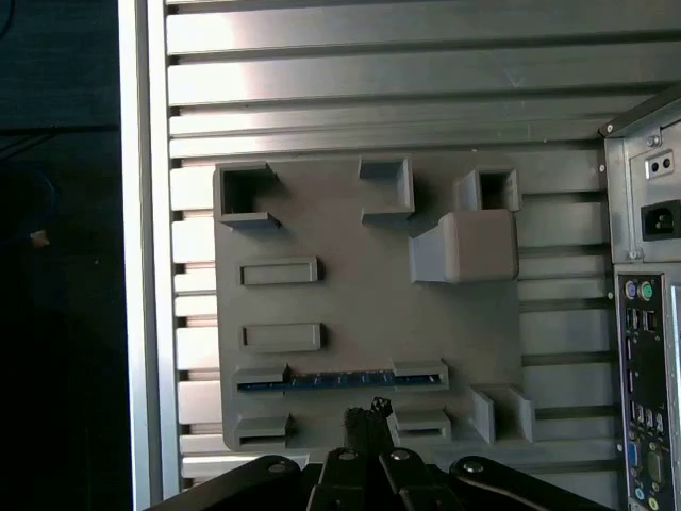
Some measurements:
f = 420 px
Please report the distance between the lens and the point at (412, 269).
a: 73 millimeters
b: 303 millimeters
c: 149 millimeters

b

I want to know how far the point at (35, 104) is from the camera.
a: 1186 millimeters
b: 618 millimeters

a

Please tell me the depth of the point at (39, 240) as seen from the camera.
a: 1150 millimeters
b: 584 millimeters

a

If you measured straight from the point at (385, 280) to the point at (483, 406) with a ruler, what would you get?
a: 59 millimeters
b: 105 millimeters

b

Which of the point at (483, 406) and the point at (429, 49) is at the front, depth-wise?
a: the point at (483, 406)
b: the point at (429, 49)

a

Work out how far the point at (428, 81) is from the camera's viewpoint.
a: 315 millimeters
b: 144 millimeters

a

How far away from the viewer does the point at (385, 280) sit?
a: 158 millimeters
b: 304 millimeters
c: 585 millimeters

b

Estimate the real-world distance between the point at (429, 49) and the point at (428, 81).
a: 26 millimeters
b: 14 millimeters

a

